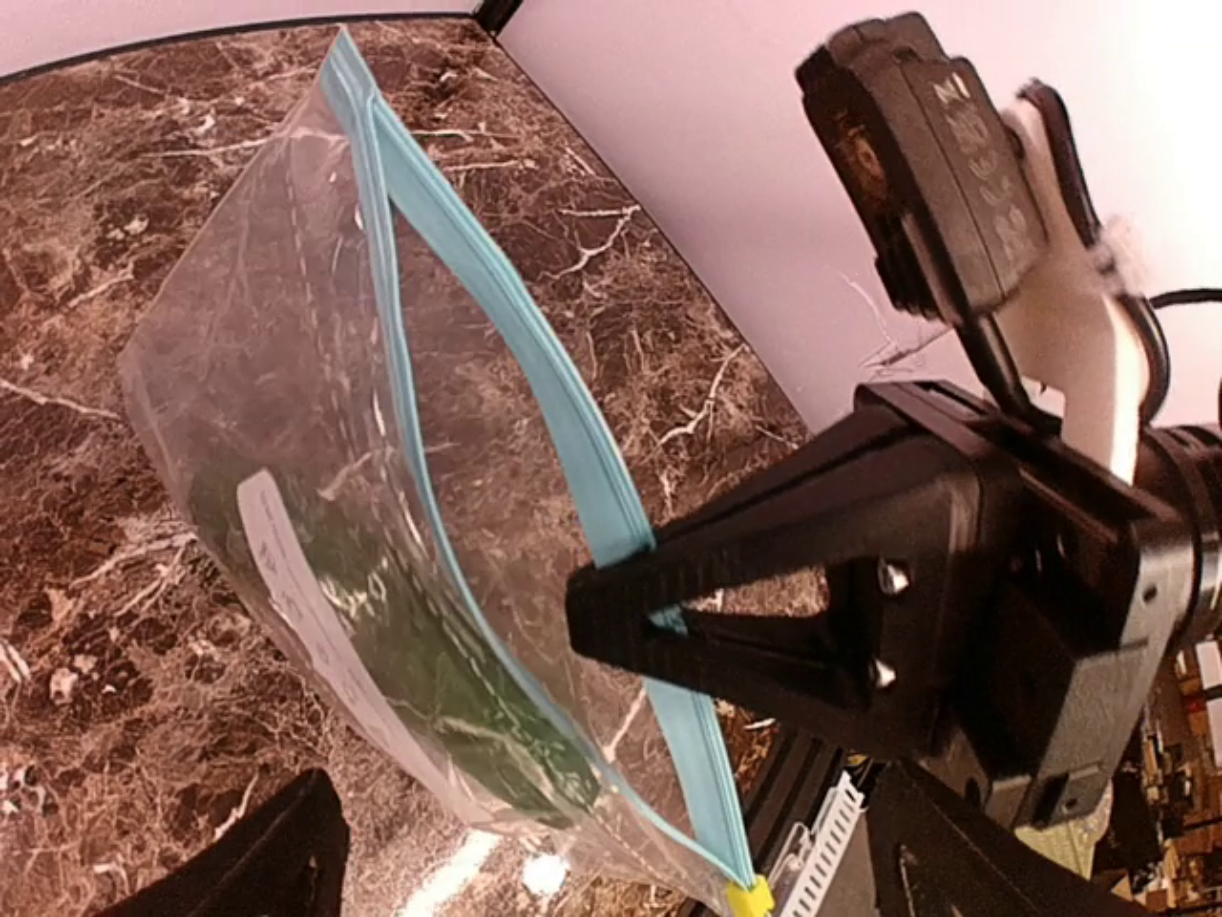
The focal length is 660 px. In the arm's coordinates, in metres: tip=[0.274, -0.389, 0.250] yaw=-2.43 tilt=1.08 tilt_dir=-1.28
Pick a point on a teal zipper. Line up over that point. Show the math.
Teal zipper: at (707, 793)
Where the gripper would land: (297, 783)
Offset right in the picture ≈ 0.049 m
Offset up in the picture ≈ 0.002 m
Picture right, in the arm's axes = (cos(yaw), sin(yaw)) = (cos(-2.43), sin(-2.43)) = (-0.757, -0.653)
Picture up, in the arm's axes = (-sin(yaw), cos(yaw)) = (0.653, -0.757)
Move = offset right * picture right + offset up * picture up = 0.049 * (-0.757, -0.653) + 0.002 * (0.653, -0.757) = (-0.036, -0.034) m
New position = tip + move = (0.274, -0.389) + (-0.036, -0.034) = (0.238, -0.423) m
Distance to move = sqrt((-0.036)^2 + (-0.034)^2) = 0.050 m
Lined up before moving (within 0.02 m)? 0.050 >= 0.02, so no
